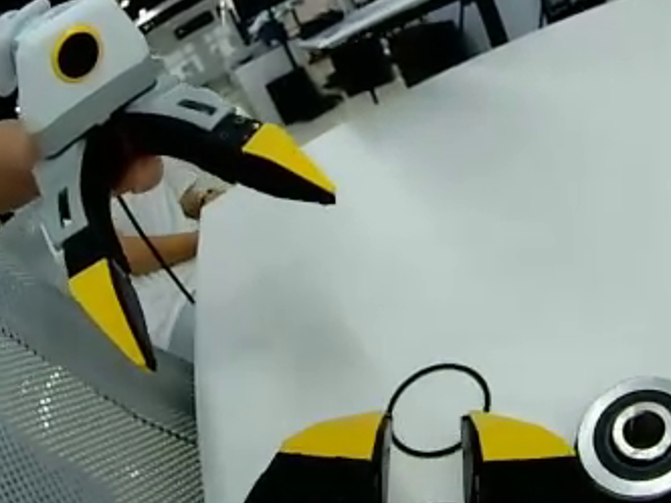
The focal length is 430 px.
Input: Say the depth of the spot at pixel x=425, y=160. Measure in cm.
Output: 33.8 cm
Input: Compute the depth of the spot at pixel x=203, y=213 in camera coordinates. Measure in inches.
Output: 19.7 in
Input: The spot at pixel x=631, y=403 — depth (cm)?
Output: 10.2 cm
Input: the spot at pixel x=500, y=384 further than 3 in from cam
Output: Yes
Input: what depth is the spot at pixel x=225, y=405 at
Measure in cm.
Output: 22.3 cm
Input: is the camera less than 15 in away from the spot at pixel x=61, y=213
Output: Yes
